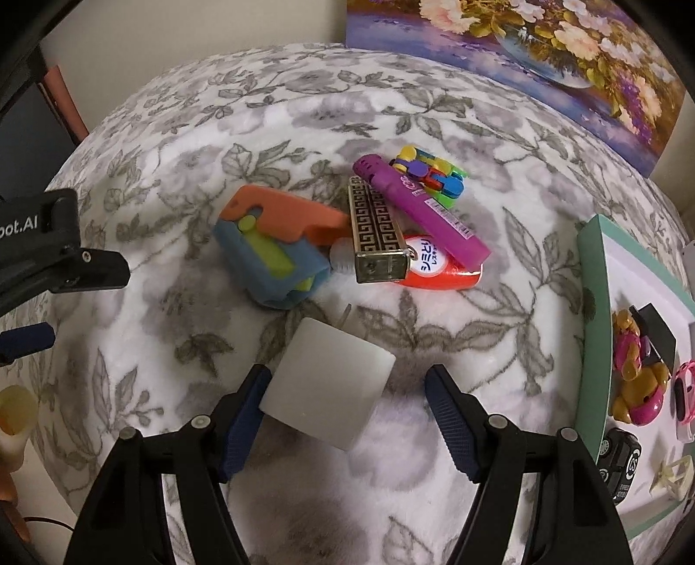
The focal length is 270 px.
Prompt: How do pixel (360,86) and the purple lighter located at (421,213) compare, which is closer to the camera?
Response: the purple lighter located at (421,213)

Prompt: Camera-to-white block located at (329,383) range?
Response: about 90mm

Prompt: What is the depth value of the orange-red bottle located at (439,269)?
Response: about 119mm

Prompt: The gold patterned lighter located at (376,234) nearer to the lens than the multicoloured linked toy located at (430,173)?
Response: yes

